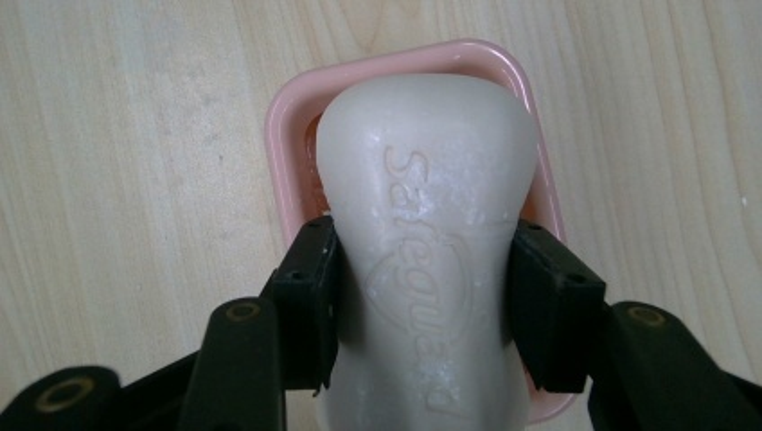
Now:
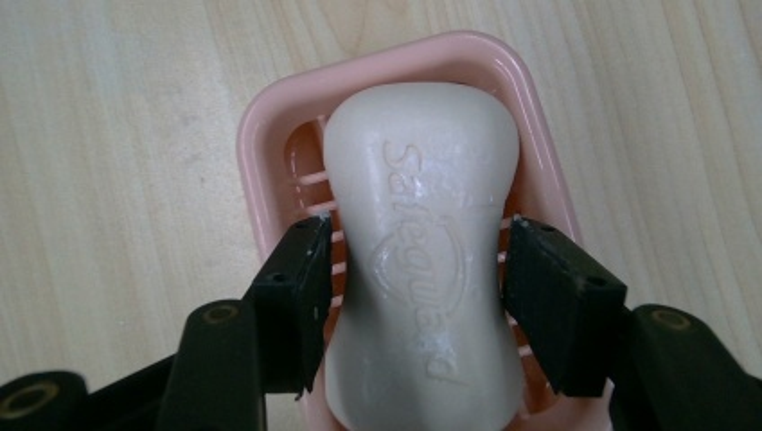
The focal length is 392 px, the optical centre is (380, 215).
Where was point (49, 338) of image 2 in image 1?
[68, 297]
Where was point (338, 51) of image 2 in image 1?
[354, 46]
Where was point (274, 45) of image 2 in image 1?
[294, 37]
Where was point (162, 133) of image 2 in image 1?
[184, 112]
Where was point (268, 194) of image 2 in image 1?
[291, 175]
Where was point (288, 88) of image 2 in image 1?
[314, 80]
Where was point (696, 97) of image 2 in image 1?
[669, 112]
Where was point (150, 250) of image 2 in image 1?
[168, 220]
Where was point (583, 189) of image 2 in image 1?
[566, 187]
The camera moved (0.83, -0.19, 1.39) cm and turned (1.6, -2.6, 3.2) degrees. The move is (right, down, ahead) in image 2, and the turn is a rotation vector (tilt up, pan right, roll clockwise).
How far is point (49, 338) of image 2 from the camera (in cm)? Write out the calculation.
Same point in image 1: (68, 297)
Lens distortion: small
With the camera's turn undone = (68, 297) rotated by (-1.6, 2.6, -3.2) degrees = (99, 322)
Parallax in x = 99 - 49 = 50 px
Pixels from centre = 99 - 380 = -281 px
Depth = (focal length * move right - pixels from centre * move ahead) / parallax = (392 * 0.83 - (-281) * 1.39) / 50 = (325.36 - (-390.59)) / 50 = 715.95 / 50 = 14.3 cm
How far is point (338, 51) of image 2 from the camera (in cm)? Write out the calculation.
Same point in image 1: (354, 46)
Lens distortion: small
With the camera's turn undone = (354, 46) rotated by (-1.6, 2.6, -3.2) degrees = (363, 60)
Parallax in x = 363 - 338 = 25 px
Pixels from centre = 363 - 380 = -17 px
Depth = (focal length * move right - pixels from centre * move ahead) / parallax = (392 * 0.83 - (-17) * 1.39) / 25 = (325.36 - (-23.63)) / 25 = 348.99 / 25 = 14.0 cm
